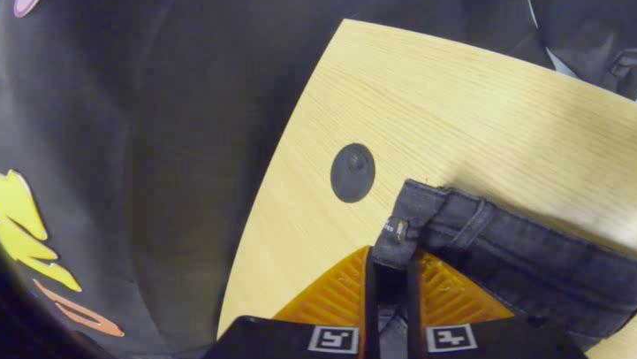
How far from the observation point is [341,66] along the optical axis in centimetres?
29.9

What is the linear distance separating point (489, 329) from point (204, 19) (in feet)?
1.181

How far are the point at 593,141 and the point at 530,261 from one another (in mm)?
85

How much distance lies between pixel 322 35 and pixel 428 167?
9.86 inches

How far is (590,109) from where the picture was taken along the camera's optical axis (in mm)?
98

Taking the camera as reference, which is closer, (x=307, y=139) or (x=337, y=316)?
(x=337, y=316)

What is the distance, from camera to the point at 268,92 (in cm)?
35.2

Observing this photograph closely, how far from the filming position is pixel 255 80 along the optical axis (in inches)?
13.09

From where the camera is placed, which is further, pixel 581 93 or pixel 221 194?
pixel 221 194

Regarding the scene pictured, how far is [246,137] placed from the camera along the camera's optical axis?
1.253 ft

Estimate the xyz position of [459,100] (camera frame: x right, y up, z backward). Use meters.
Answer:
(0.101, 0.064, -0.178)

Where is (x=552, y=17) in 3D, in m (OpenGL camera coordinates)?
(0.540, 0.426, -0.388)

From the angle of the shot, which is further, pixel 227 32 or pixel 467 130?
pixel 227 32

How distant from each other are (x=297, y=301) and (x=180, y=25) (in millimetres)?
311

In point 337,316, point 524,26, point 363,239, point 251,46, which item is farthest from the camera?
point 524,26

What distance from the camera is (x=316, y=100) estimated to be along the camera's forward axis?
331mm

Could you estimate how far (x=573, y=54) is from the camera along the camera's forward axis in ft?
1.492

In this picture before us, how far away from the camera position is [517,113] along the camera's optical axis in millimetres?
140

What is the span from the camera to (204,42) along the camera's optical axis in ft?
0.889

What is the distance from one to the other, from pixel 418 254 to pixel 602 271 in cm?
10.3

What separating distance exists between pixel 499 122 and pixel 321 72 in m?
0.242

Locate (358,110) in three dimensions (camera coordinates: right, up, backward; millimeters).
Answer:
(38, 76, -269)

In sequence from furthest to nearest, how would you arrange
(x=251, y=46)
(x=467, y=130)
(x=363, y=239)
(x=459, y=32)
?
(x=459, y=32) > (x=251, y=46) > (x=363, y=239) > (x=467, y=130)
